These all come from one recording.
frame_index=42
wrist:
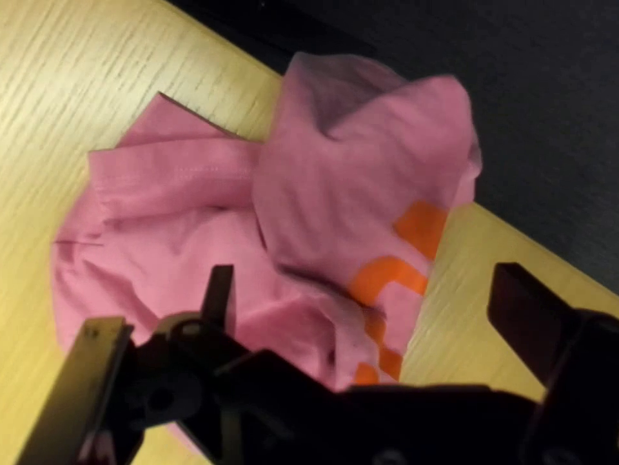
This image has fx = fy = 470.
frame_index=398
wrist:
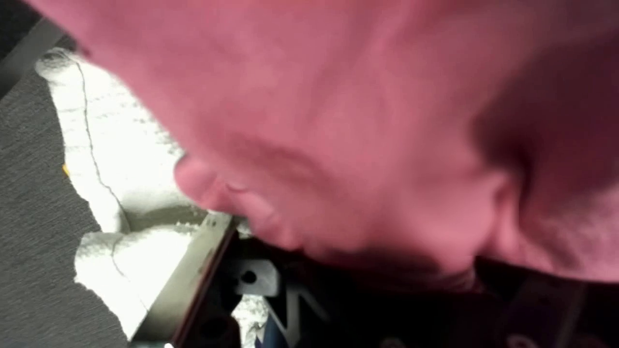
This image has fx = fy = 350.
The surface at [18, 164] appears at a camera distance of 101.0 cm.
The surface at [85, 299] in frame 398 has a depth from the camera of 119.7 cm.
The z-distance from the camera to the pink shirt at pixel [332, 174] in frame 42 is 22.4 cm.
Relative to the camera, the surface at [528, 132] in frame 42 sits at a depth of 104.0 cm.
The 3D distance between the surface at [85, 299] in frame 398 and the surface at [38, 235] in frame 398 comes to 26.4 cm.
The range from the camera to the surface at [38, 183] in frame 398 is 102.9 cm.
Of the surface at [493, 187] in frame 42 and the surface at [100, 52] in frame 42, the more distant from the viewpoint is the surface at [493, 187] in frame 42.
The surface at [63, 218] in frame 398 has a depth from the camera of 107.0 cm.
